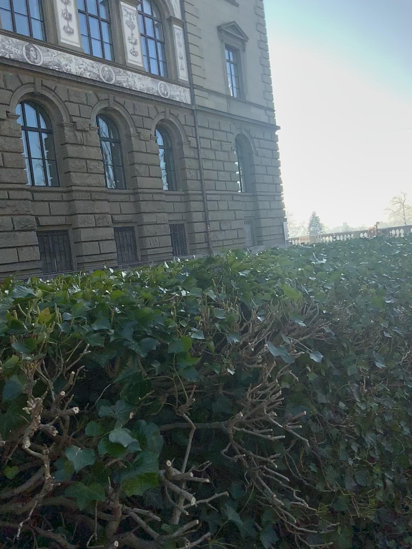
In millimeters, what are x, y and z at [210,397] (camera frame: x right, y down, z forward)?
(16, 401, 1422)

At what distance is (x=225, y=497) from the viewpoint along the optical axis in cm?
121

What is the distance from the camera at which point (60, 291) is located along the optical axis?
1.10 m

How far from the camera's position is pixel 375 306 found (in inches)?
80.2

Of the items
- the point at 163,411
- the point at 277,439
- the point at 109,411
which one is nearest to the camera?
the point at 109,411

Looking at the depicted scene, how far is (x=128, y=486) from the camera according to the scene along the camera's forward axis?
0.83m

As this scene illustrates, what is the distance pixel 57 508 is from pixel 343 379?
1.11 meters

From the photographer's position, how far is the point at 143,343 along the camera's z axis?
1.02m

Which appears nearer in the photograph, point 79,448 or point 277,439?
point 79,448

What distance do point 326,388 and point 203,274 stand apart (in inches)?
24.6

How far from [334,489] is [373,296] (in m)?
0.88

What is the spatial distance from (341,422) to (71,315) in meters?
1.14

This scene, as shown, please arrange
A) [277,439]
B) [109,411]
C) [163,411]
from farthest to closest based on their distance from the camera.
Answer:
[277,439]
[163,411]
[109,411]

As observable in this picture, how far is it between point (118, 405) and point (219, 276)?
0.72 meters

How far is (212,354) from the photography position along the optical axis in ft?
4.09

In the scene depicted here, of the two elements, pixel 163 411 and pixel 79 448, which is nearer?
pixel 79 448

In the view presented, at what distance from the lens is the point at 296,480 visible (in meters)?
1.52

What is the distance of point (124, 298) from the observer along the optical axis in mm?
1139

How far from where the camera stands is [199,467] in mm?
1393

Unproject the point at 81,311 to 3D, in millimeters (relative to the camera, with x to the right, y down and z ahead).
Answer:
(-279, 96, 1030)

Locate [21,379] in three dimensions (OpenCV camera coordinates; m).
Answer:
(-0.31, 0.19, 0.76)

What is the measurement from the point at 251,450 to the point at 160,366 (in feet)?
1.73
